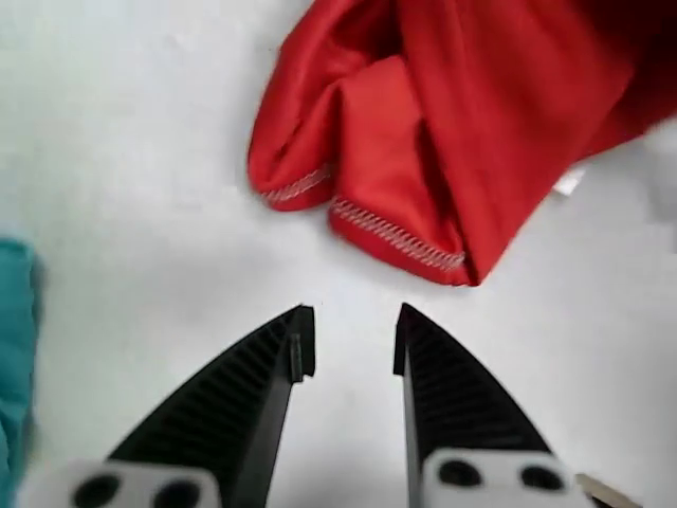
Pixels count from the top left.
Operator: Point column 396, row 123 is how far from point column 553, row 54 in m? Return JSON.
Robot: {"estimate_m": 0.052}
Operator: distance camera point column 509, row 184
Measure in m. Return JSON.
Robot: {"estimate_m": 0.165}
Operator: Which is closer to where the photo was taken from, point column 205, row 397 or point column 261, row 164? Return JSON.
Robot: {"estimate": "point column 205, row 397"}
